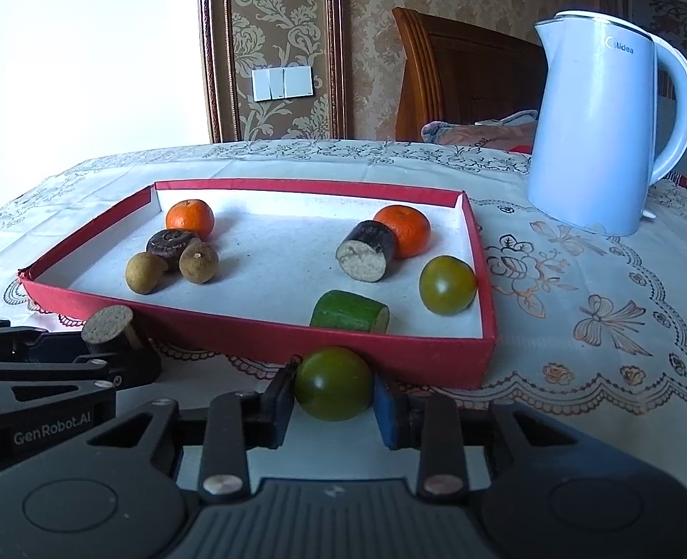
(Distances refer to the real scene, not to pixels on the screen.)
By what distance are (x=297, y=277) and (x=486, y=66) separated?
1.399 metres

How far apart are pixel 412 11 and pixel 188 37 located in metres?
0.743

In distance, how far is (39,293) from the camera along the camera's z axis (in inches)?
8.09

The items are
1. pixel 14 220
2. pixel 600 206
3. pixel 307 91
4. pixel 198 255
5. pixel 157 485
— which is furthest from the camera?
pixel 307 91

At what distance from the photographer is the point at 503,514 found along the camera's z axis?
0.152 ft

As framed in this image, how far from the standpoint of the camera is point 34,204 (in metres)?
0.468

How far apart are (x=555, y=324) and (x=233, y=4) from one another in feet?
3.246

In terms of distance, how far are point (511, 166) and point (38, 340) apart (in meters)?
0.589

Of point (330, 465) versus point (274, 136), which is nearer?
point (330, 465)

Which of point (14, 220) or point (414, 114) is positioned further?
point (414, 114)

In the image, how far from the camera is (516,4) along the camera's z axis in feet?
4.201

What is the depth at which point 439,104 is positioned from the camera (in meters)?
1.122

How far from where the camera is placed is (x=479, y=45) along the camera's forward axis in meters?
1.179

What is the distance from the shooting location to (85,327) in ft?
0.525

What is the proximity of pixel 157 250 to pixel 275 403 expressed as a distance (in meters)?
0.203

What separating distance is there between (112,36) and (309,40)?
0.544m

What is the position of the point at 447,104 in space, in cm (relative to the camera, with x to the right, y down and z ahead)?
(35.4, -59.1, 114.6)

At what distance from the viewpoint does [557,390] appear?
6.55 inches

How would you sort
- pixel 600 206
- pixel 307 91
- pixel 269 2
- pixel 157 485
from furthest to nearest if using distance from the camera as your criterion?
pixel 307 91 → pixel 269 2 → pixel 600 206 → pixel 157 485

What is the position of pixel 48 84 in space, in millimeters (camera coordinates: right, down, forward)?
(-770, -519, 656)

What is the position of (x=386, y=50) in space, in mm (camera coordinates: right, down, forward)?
(149, -763, 1085)

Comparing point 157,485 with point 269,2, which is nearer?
point 157,485

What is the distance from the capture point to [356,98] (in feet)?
3.645
